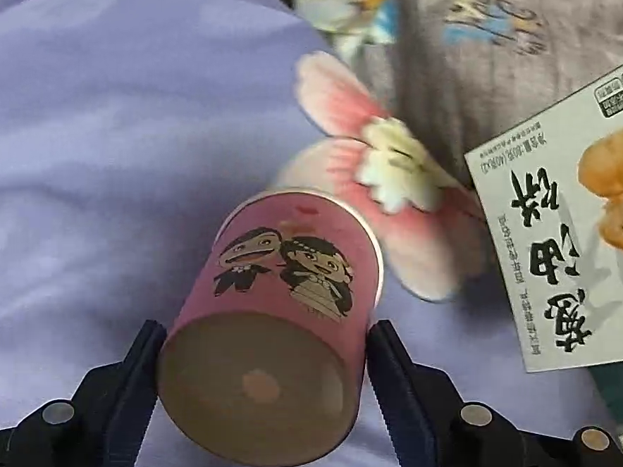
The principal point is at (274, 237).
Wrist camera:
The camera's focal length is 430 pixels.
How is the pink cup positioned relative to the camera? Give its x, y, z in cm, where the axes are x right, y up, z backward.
[0.1, -2.7, -9.6]
